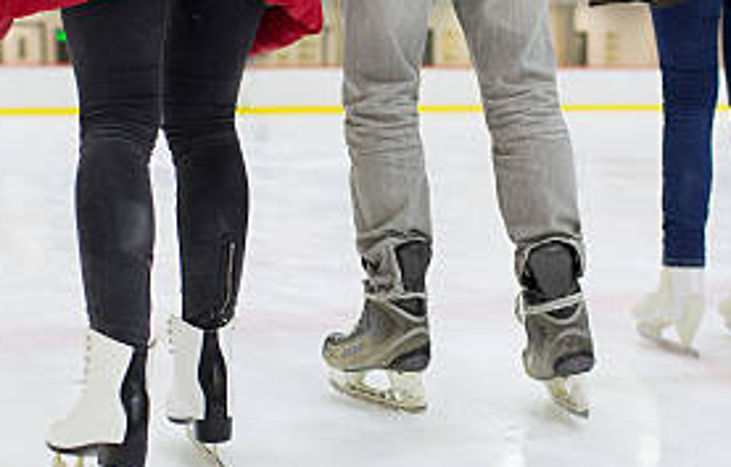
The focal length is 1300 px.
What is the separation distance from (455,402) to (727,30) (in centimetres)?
74

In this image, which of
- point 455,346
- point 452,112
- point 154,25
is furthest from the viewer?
point 452,112

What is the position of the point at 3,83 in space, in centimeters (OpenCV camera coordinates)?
(-306, -127, 1108)

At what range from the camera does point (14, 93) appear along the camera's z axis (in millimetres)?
11065

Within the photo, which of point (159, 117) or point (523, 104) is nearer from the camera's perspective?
point (159, 117)

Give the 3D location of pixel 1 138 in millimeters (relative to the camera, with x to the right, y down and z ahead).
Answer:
(-2247, -584, 8075)

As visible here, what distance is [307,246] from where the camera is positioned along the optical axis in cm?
328

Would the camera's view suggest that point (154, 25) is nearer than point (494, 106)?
Yes

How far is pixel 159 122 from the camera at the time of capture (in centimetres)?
134

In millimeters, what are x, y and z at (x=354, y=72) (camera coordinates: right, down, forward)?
(-13, -203, 1649)

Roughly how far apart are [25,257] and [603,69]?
34.8ft

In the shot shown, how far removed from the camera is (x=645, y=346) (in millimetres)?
2087

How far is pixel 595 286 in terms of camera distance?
2693 millimetres

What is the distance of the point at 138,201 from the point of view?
1.29m

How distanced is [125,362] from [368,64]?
53 centimetres

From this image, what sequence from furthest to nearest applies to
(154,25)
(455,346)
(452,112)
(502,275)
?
(452,112), (502,275), (455,346), (154,25)

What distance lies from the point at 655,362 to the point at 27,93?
9.76 m

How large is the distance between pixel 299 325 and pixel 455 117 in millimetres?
9108

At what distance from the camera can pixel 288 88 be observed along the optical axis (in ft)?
39.1

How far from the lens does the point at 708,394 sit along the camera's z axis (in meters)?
1.78

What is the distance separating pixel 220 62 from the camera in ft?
4.53

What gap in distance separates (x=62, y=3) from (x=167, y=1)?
119 millimetres

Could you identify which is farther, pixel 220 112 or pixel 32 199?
pixel 32 199
